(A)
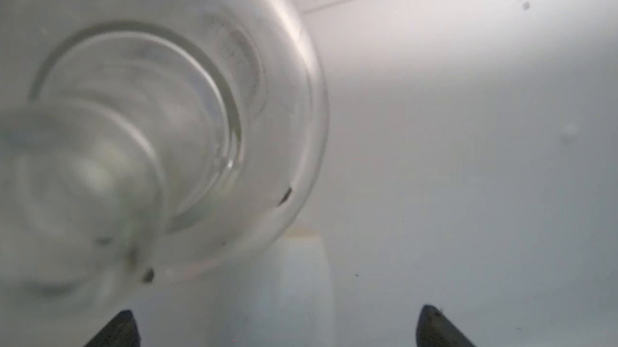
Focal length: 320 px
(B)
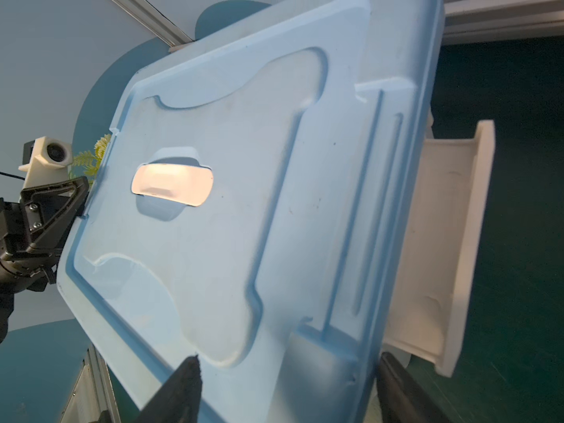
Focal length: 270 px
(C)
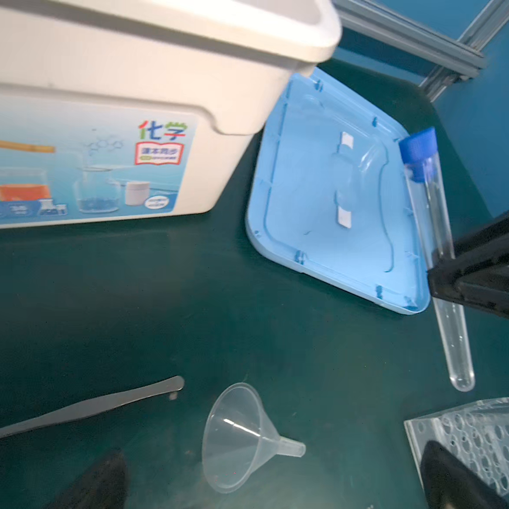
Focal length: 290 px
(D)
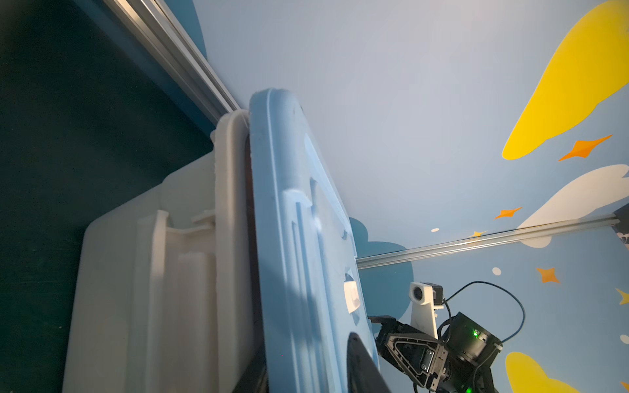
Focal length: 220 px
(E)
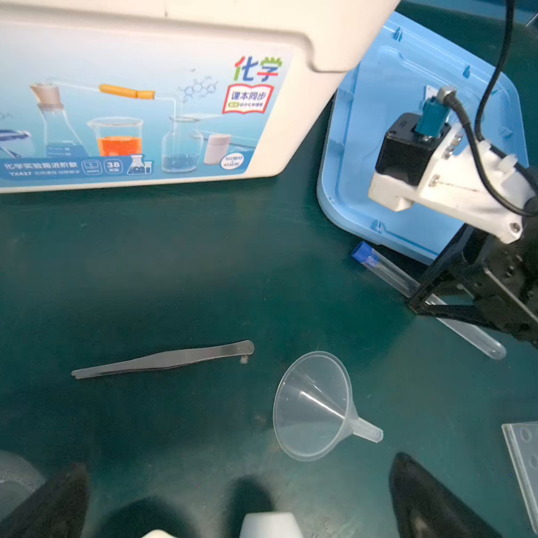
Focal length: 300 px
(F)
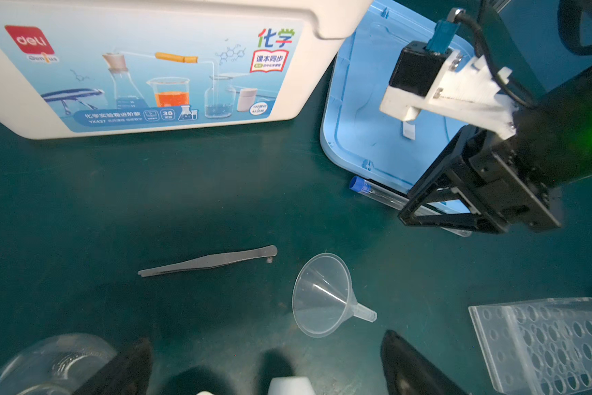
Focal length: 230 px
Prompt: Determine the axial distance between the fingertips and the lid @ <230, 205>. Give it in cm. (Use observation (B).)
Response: 7.1 cm

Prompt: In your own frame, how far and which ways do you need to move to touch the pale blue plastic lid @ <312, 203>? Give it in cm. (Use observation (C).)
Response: 5.4 cm to the right, 1.8 cm up, 29.1 cm forward

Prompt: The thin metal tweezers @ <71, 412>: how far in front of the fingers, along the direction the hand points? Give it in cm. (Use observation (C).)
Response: 7.7 cm

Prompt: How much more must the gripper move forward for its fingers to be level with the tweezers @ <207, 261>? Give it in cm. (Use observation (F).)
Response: 10.2 cm

